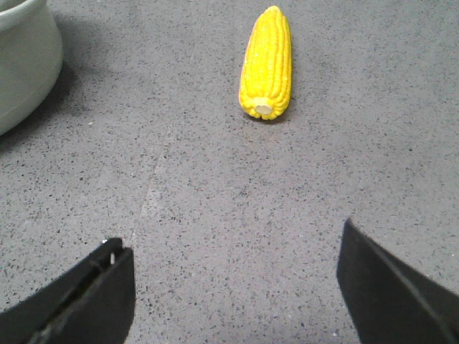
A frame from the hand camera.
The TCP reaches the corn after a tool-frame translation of 0.032 m to the right, 0.021 m up and 0.243 m forward.
